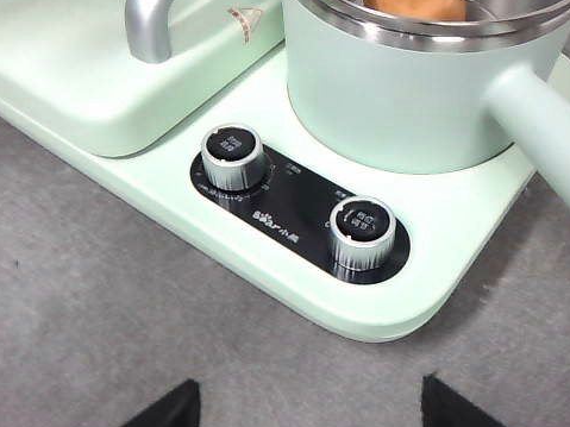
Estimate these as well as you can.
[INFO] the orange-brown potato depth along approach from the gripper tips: 19 cm
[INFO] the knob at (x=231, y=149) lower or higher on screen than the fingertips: Higher
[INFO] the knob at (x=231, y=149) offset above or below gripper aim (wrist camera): 3 cm up
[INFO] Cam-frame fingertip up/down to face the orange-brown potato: Up
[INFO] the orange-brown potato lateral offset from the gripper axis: 6 cm right
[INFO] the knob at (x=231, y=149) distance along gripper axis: 19 cm
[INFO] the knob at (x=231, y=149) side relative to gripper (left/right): Left
